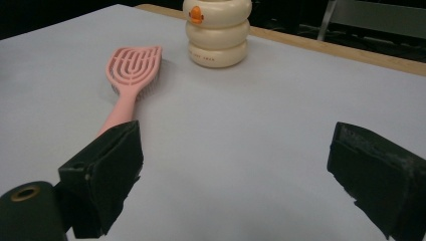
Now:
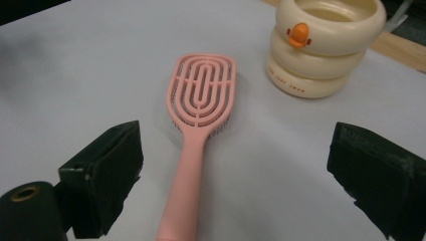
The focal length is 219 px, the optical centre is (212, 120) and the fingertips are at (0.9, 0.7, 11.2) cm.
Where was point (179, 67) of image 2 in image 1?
[116, 53]
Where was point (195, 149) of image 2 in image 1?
[129, 97]
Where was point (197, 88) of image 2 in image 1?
[131, 63]
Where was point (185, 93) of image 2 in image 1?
[121, 66]
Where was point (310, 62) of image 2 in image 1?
[213, 35]
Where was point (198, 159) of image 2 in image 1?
[131, 102]
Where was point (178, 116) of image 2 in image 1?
[116, 81]
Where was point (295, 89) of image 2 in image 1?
[208, 60]
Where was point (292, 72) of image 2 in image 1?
[203, 47]
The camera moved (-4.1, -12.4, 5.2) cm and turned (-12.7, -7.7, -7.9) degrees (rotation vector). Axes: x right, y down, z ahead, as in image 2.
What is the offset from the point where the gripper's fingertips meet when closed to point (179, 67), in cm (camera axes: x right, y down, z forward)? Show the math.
In image 1: (116, 53)
Lens distortion: small
Corrected for the turn = (116, 53) rotated by (12.7, 7.7, 7.9) degrees = (155, -12)
Disparity in y = -12 - 67 = -79 px
Pixels from centre = -12 - 120 = -132 px
Depth = (focal length × move down - pixels from centre × move ahead) / disparity = (219 × (-12.4) - (-132) × 5.2) / (-79) = (-2715.6 - (-686.4)) / (-79) = -2029.2 / (-79) = 25.7 cm
Right of the camera = (x - centre x) × depth / focal length = (179 - 212) × 25.7 / 219 = -3.9 cm
Down from the camera = (y - centre y) × depth / focal length = (67 - 120) × 25.7 / 219 = -6.2 cm
From the fingertips = (right, down, depth) - fingertips = (-3.9, -6.2, 25.7) - (0.9, 0.7, 11.2) = (-4.8, -6.9, 14.5) cm
Would closing now pinch that exact spot? no
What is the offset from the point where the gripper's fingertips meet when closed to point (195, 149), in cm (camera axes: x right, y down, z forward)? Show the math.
In image 1: (129, 97)
Lens distortion: small
Corrected for the turn = (129, 97) rotated by (12.7, 7.7, 7.9) degrees = (165, 38)
Disparity in y = 38 - 149 = -111 px
Pixels from centre = 38 - 120 = -82 px
Depth = (focal length × move down - pixels from centre × move ahead) / disparity = (219 × (-12.4) - (-82) × 5.2) / (-111) = (-2715.6 - (-426.4)) / (-111) = -2289.2 / (-111) = 20.6 cm
Right of the camera = (x - centre x) × depth / focal length = (195 - 212) × 20.6 / 219 = -1.6 cm
Down from the camera = (y - centre y) × depth / focal length = (149 - 120) × 20.6 / 219 = 2.7 cm
From the fingertips = (right, down, depth) - fingertips = (-1.6, 2.7, 20.6) - (0.9, 0.7, 11.2) = (-2.5, 2.0, 9.4) cm
Would closing now pinch that exact spot? no
